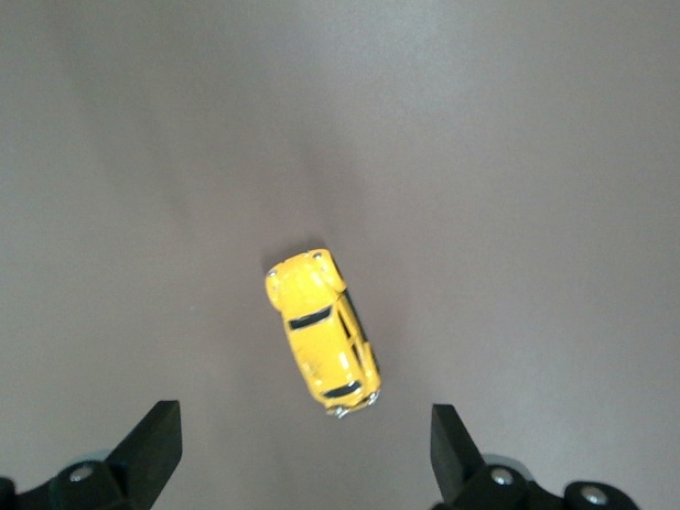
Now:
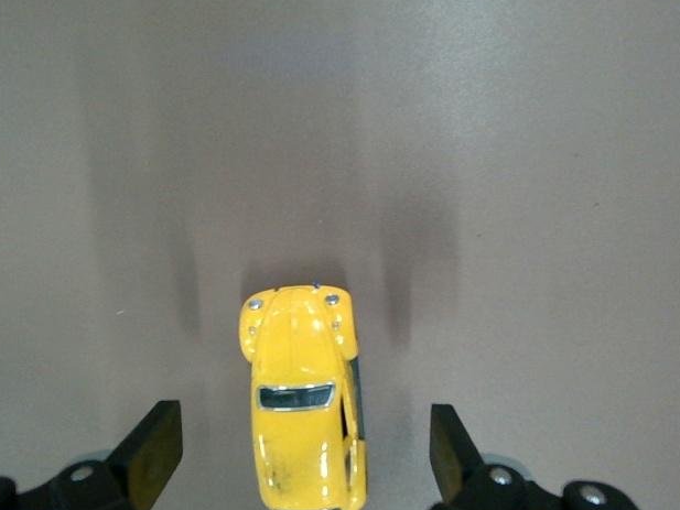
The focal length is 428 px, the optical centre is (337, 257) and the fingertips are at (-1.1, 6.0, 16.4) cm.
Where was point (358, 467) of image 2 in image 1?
[365, 353]
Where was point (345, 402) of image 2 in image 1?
[343, 315]
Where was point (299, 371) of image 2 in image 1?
[308, 304]
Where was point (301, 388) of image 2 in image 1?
[312, 313]
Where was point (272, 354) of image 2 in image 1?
[290, 299]
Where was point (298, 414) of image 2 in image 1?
[314, 327]
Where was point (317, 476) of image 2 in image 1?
[338, 363]
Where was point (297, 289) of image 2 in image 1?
[295, 257]
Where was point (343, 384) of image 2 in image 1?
[338, 304]
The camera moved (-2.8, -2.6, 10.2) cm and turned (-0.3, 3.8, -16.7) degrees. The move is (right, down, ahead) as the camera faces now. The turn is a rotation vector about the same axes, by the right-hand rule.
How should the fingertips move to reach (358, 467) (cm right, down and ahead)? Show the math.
Same point in image 1: (365, 353)
Lens distortion: small
Without the rotation = (365, 353) rotated by (0.3, -3.8, 16.7) degrees = (309, 351)
Shift in y = 351 − 467 = -116 px
Pixels from centre = 351 − 257 = 94 px
Depth = (focal length × move down − pixels from centre × move ahead) / shift = (428 × (-2.6) − 94 × 10.2) / (-116) = (-1112.8 − 958.8) / (-116) = -2071.6 / (-116) = 17.9 cm
Right of the camera = (x − centre x) × depth / focal length = (358 − 337) × 17.9 / 428 = 0.9 cm
Down from the camera = (y − centre y) × depth / focal length = (467 − 257) × 17.9 / 428 = 8.8 cm
From the fingertips = (right, down, depth) − fingertips = (0.9, 8.8, 17.9) − (-1.1, 6.0, 16.4) = (2.0, 2.8, 1.5) cm
Would the fingertips close on that exact spot? no
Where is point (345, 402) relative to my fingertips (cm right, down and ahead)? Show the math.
Same point in image 1: (343, 315)
Lens distortion: small
Without the rotation = (343, 315) rotated by (0.3, -3.8, 16.7) degrees = (298, 308)
Shift in y = 308 − 402 = -94 px
Pixels from centre = 308 − 257 = 51 px
Depth = (focal length × move down − pixels from centre × move ahead) / shift = (428 × (-2.6) − 51 × 10.2) / (-94) = (-1112.8 − 520.2) / (-94) = -1633 / (-94) = 17.4 cm
Right of the camera = (x − centre x) × depth / focal length = (345 − 337) × 17.4 / 428 = 0.3 cm
Down from the camera = (y − centre y) × depth / focal length = (402 − 257) × 17.4 / 428 = 5.9 cm
From the fingertips = (right, down, depth) − fingertips = (0.3, 5.9, 17.4) − (-1.1, 6.0, 16.4) = (1.4, -0.1, 1.0) cm
Would the fingertips close on that exact spot? maybe
